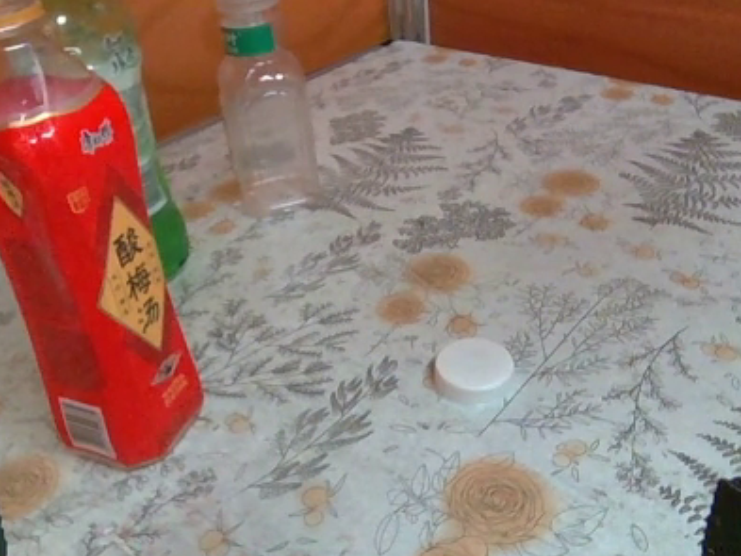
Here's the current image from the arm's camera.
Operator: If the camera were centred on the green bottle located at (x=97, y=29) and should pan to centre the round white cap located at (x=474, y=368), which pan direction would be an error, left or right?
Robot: left
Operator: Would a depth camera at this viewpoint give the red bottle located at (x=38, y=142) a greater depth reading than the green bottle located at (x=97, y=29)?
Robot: no
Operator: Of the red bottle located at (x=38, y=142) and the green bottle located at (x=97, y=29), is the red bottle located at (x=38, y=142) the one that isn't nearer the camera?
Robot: no
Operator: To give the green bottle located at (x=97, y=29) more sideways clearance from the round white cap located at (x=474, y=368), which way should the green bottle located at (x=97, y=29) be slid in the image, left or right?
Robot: left
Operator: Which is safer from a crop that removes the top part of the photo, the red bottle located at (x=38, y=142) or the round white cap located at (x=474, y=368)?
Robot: the round white cap
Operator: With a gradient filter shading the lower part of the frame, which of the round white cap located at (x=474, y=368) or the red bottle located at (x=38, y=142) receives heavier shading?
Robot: the round white cap
